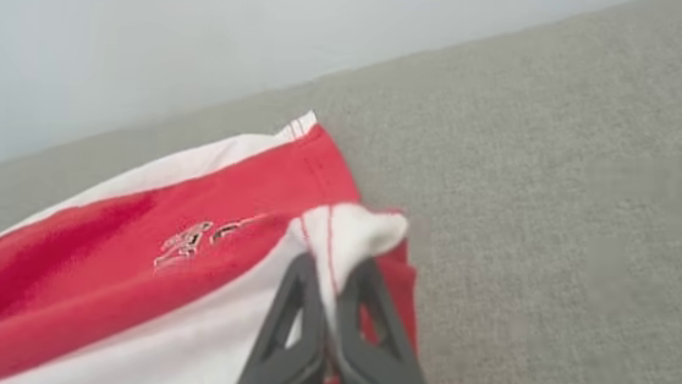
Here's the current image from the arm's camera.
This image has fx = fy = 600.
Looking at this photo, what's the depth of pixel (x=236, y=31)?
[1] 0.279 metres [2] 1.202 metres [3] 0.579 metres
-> [3] 0.579 metres
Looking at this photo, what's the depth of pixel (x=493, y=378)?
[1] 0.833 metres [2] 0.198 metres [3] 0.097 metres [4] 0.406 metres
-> [2] 0.198 metres
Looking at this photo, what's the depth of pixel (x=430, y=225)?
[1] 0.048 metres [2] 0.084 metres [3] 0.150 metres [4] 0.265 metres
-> [4] 0.265 metres
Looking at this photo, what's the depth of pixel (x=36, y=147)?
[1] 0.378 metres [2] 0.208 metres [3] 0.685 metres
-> [3] 0.685 metres
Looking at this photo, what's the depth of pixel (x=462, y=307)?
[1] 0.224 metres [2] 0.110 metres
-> [1] 0.224 metres
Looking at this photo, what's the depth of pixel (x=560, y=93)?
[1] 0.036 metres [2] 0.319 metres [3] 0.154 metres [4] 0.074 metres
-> [2] 0.319 metres
